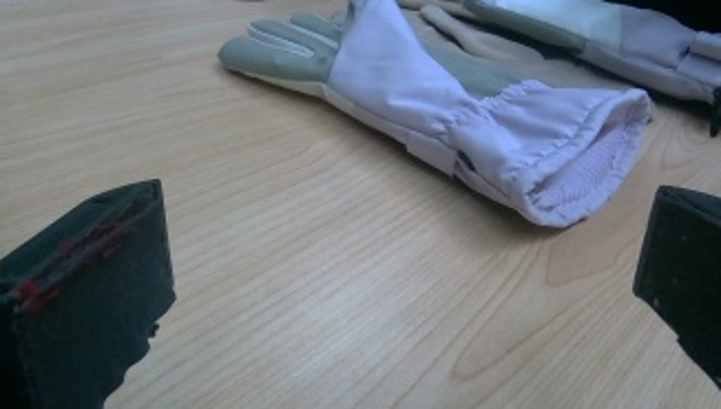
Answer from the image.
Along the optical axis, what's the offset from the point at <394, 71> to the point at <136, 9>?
About 15.7 centimeters.
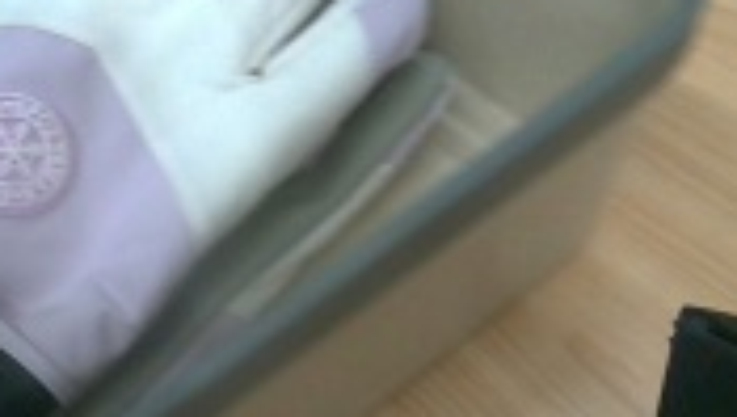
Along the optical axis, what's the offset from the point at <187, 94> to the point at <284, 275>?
About 3.4 centimeters.
